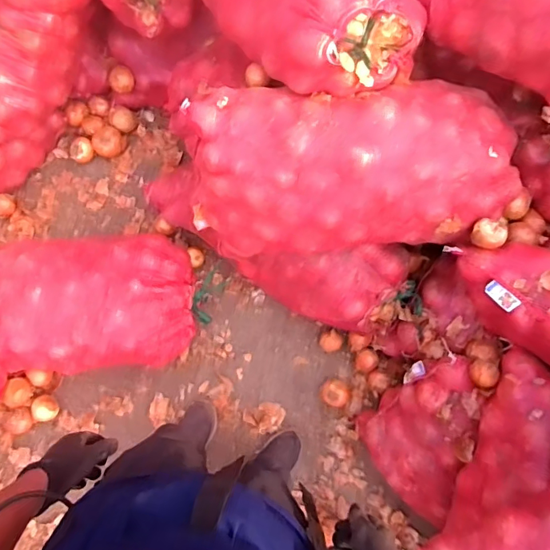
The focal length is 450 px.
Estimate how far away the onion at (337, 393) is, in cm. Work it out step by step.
Endpoints: (320, 393), (350, 393)
Physical span ≈ 9.6 cm
Span in the image = 350 - 320 = 30 px
Depth = focal length × physical span / span in the image = 450 × 9.6 / 30 = 144.0 cm
